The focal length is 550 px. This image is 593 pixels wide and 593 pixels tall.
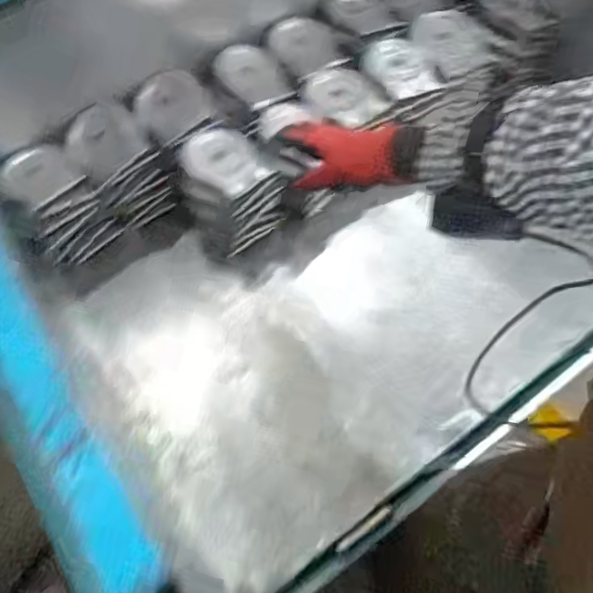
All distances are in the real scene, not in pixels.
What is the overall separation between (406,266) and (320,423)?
253mm

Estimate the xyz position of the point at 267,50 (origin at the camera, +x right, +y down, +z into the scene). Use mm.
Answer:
(-46, -385, 826)

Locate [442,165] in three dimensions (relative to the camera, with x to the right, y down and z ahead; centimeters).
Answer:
(11.9, -11.0, 46.6)

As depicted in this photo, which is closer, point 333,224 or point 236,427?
point 236,427

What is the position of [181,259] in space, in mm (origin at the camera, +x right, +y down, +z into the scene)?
(-171, -55, 794)

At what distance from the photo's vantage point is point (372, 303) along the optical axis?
2.647 ft

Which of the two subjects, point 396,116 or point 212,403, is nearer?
point 212,403

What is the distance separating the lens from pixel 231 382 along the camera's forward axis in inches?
28.86

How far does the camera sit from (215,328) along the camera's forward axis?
2.535ft

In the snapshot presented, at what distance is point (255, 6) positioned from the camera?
43.68 inches

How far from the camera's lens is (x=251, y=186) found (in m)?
0.72

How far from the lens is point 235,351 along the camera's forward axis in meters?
0.76

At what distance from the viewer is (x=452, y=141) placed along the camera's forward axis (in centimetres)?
45.9

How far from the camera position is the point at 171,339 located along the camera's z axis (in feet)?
2.50

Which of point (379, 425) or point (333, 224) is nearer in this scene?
point (379, 425)

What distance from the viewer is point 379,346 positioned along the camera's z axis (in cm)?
78.8

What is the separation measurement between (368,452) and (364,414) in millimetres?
46

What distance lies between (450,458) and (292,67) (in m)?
0.60

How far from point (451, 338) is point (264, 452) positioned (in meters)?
0.29

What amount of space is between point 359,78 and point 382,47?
0.08 m

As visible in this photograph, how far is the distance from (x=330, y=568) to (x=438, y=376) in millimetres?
269
